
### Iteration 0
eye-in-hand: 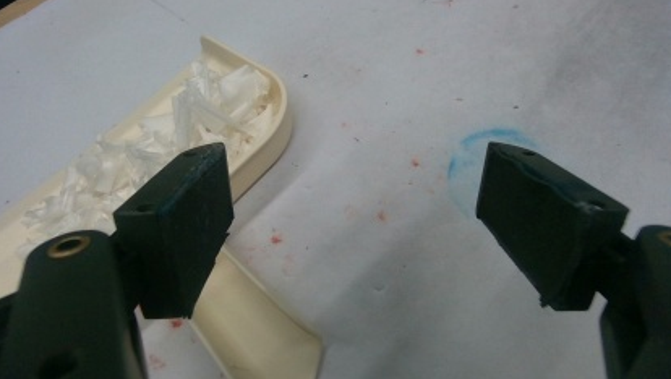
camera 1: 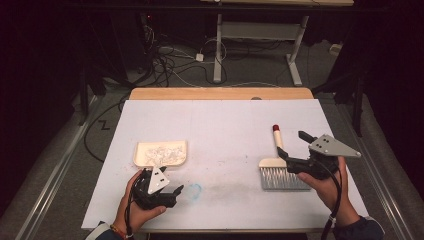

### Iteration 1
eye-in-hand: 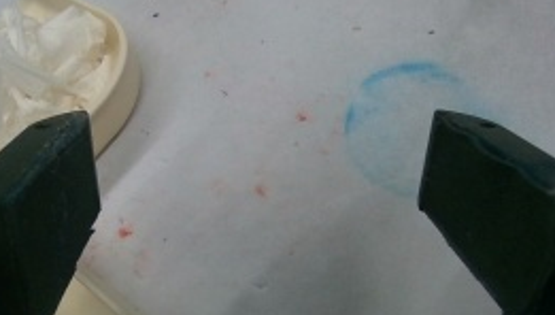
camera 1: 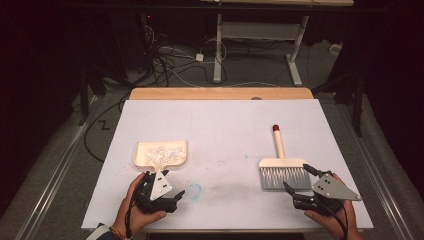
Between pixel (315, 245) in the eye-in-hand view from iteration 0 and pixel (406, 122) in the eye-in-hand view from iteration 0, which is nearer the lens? Pixel (315, 245) in the eye-in-hand view from iteration 0
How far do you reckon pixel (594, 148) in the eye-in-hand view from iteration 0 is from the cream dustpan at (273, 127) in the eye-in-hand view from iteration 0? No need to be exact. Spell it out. Fourteen centimetres
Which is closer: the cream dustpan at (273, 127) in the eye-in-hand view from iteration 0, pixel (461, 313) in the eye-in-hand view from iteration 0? Pixel (461, 313) in the eye-in-hand view from iteration 0
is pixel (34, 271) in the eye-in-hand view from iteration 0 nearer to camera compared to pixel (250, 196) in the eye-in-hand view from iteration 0 Yes
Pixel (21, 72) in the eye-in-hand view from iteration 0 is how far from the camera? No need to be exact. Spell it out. Twenty-six centimetres
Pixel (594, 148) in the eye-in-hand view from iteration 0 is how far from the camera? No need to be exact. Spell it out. Fourteen centimetres
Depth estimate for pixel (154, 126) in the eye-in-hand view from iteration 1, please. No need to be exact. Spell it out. Seventeen centimetres
